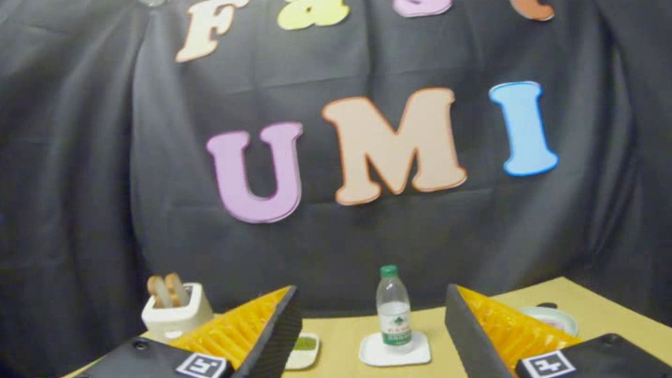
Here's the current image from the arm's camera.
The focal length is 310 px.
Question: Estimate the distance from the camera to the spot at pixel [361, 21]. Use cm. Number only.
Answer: 77.6

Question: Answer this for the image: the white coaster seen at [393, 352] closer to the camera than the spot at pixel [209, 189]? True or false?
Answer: True.

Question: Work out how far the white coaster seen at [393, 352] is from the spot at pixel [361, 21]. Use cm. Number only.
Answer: 97.8

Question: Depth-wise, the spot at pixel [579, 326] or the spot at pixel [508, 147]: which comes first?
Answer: spot at pixel [579, 326]

